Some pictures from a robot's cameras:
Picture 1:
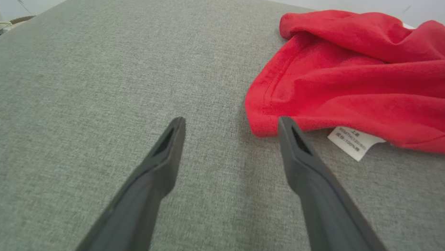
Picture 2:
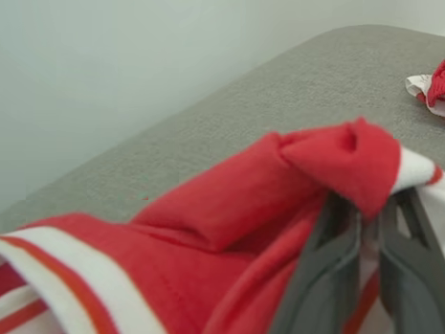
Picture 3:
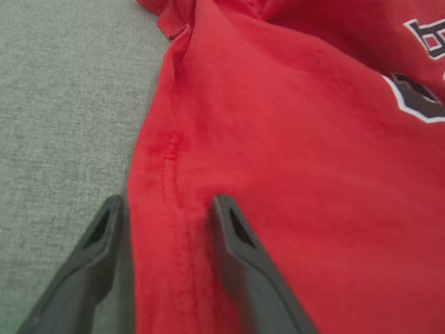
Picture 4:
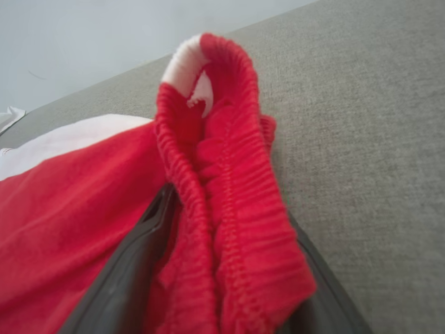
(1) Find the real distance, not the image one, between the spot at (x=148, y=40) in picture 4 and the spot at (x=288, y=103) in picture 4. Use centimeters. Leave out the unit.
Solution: 40.5
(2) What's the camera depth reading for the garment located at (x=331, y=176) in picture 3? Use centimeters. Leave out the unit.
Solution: 13.5
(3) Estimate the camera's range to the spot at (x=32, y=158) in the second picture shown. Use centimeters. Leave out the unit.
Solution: 48.9
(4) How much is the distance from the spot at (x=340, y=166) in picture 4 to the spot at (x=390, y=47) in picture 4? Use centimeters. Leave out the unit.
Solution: 8.3
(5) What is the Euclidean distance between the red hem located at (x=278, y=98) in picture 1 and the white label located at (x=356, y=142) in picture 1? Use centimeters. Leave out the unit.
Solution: 6.3
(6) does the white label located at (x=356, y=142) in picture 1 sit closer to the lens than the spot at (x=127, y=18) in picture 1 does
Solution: Yes.
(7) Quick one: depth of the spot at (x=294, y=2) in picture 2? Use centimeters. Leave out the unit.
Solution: 70.5
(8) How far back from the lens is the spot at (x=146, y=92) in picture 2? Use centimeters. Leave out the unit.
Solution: 56.2
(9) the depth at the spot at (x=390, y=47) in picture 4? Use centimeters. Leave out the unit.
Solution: 12.2
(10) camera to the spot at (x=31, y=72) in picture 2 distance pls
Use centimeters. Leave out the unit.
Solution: 47.0
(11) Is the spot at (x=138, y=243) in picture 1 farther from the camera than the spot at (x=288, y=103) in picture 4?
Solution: No.
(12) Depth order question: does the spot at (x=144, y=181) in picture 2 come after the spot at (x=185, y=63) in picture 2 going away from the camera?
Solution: No.
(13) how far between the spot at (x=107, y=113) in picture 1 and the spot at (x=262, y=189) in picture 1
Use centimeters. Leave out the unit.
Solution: 11.4
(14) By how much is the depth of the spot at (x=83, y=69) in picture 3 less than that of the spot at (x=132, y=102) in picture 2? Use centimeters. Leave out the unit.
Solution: 40.9
